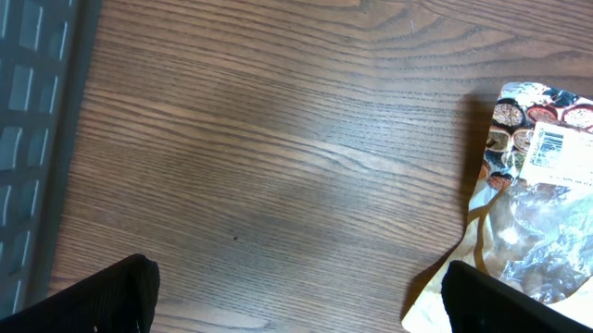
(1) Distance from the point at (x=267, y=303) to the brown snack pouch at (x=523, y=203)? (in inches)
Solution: About 8.7 inches.
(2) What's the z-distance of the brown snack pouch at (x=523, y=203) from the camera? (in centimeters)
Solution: About 22.4 centimeters.
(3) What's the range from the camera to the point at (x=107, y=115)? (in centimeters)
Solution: About 25.0 centimeters.
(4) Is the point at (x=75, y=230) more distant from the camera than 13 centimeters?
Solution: Yes.
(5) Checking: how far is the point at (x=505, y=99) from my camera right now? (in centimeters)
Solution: About 21.7 centimeters.
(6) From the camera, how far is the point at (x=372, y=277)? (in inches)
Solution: About 10.2 inches.
